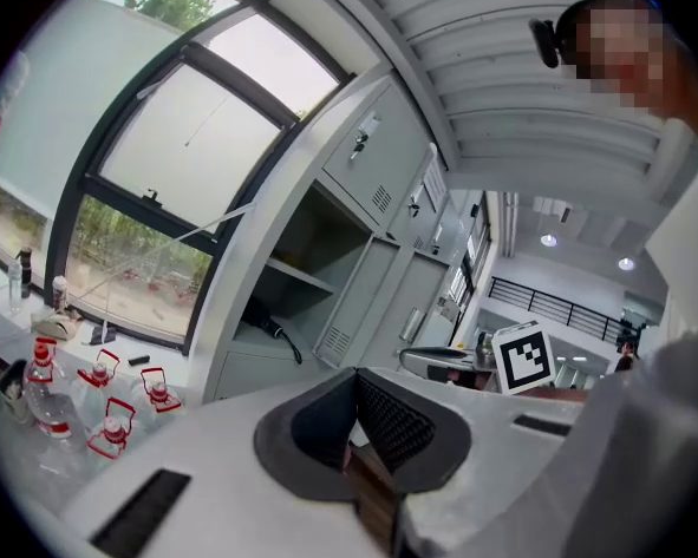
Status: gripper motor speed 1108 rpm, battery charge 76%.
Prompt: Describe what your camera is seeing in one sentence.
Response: A tilted fisheye view of a bright indoor space shows a dark gripper in front, grey metal lockers beside a window, clear plastic bottles on the left, and a person with a pixelated face at the upper right.

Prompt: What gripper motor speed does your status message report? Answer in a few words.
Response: 1108 rpm

Prompt: Which is more close to camera, pixel x=389, y=374 or pixel x=326, y=316?
Response: pixel x=389, y=374

Prompt: Pixel x=416, y=150 is how far from pixel x=326, y=126? A rough figure will do.
Response: Estimated: 13 inches.

Prompt: How far is the point located at x=262, y=325 from me, looking through this camera? A rough figure will do.
Response: Depth: 19 inches.

Prompt: Measure the straight-line distance from the point located at x=262, y=325 to pixel x=389, y=374. A rough figure will do.
Response: Just about 19 inches.

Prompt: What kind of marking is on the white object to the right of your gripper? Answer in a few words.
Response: A black-and-white square fiducial marker

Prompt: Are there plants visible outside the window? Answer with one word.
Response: Yes

